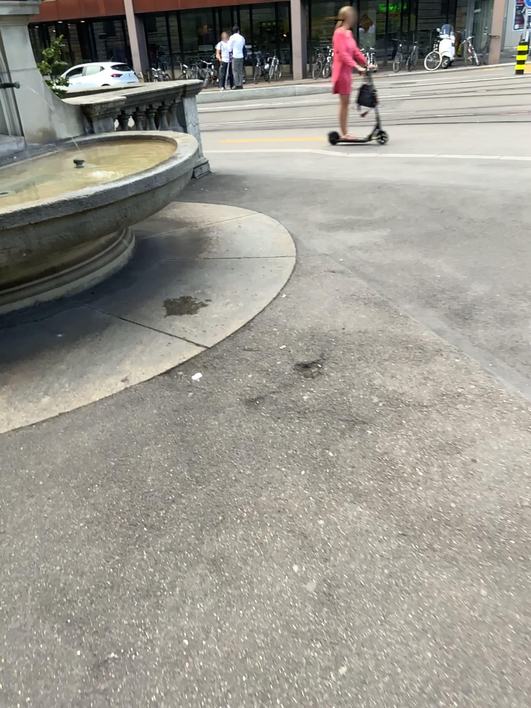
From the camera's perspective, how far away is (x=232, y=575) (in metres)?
1.87

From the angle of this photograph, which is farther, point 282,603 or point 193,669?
point 282,603

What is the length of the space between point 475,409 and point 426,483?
56cm

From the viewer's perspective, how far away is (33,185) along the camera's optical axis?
4.10 meters

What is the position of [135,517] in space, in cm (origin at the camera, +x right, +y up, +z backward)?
(-46, -61, -212)

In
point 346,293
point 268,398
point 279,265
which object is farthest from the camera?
point 279,265

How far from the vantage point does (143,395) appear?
285 cm

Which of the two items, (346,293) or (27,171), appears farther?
(27,171)

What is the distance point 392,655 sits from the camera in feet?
5.24

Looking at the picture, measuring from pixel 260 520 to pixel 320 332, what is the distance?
58.8 inches

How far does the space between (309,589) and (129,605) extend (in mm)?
548

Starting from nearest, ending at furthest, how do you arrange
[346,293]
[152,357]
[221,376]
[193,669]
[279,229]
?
[193,669], [221,376], [152,357], [346,293], [279,229]

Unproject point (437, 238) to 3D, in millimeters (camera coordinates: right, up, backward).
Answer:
(1336, 839, -4578)

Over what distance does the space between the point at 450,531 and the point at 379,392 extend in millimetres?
880

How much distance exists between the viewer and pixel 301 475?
2275mm

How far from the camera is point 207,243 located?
4777 mm

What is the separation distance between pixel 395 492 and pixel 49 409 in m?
1.62

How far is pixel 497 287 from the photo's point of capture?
12.1ft

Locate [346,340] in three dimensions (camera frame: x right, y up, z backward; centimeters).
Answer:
(45, 3, -325)

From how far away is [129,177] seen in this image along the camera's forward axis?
3.66 meters

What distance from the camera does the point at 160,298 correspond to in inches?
152

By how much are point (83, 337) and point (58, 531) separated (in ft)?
5.13
